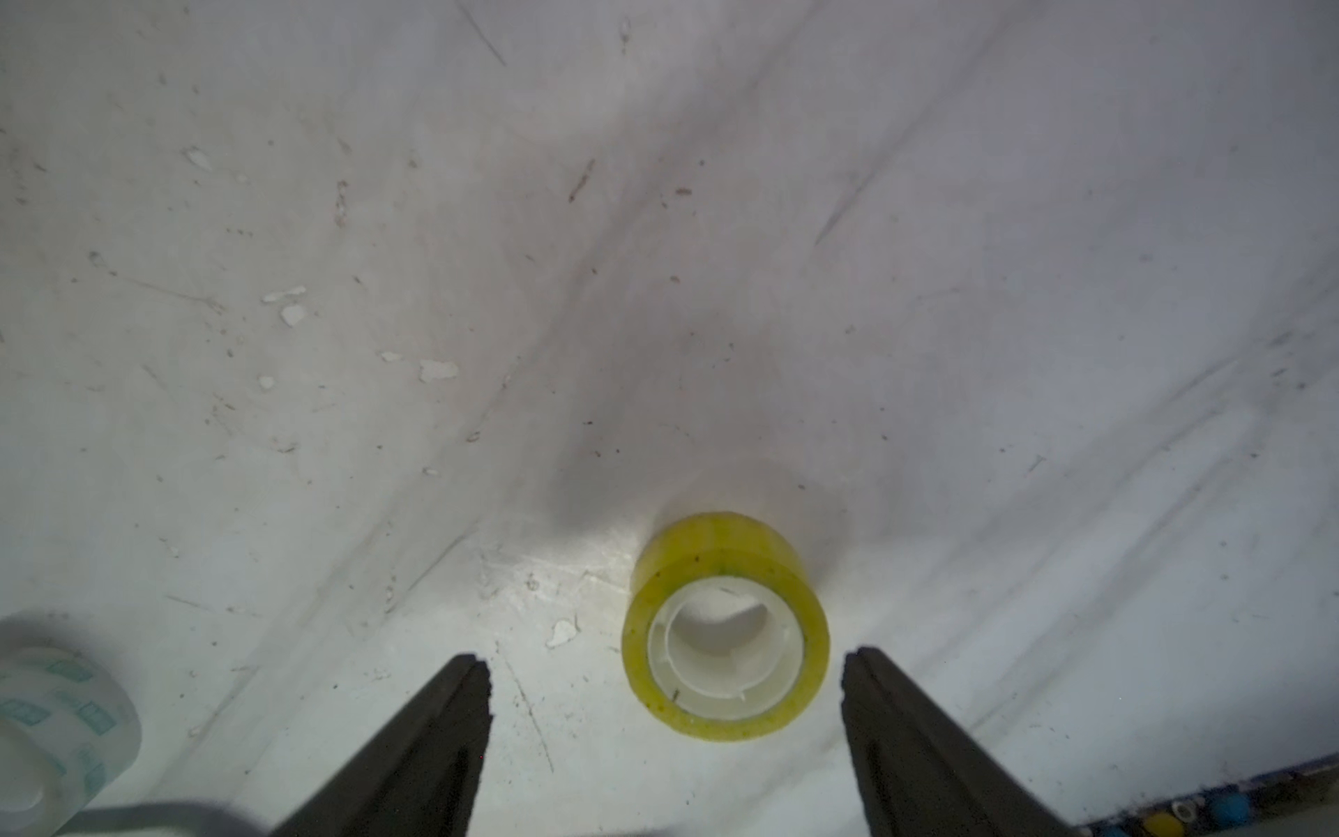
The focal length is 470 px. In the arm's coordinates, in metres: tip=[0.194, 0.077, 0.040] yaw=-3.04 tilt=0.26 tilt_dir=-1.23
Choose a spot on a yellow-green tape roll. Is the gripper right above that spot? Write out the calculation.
Yellow-green tape roll: at (724, 626)
Spot straight below the gripper: (667, 632)
Error right in the image ≈ 0.014 m
Error up in the image ≈ -0.009 m
Image right, in the arm's axes = (cos(yaw), sin(yaw)) = (cos(-3.04), sin(-3.04)) = (-0.995, -0.101)
Image up, in the arm's axes = (-sin(yaw), cos(yaw)) = (0.101, -0.995)
Move = error right × image right + error up × image up = 0.014 × (-0.995, -0.101) + (-0.009) × (0.101, -0.995) = (-0.015, 0.008) m
Target = tip + move = (0.194, 0.077) + (-0.015, 0.008) = (0.179, 0.085) m
Distance to move = √((-0.015)² + 0.008²) = 0.017 m
Lined up (within 0.02 m)? 0.017 < 0.02, so yes
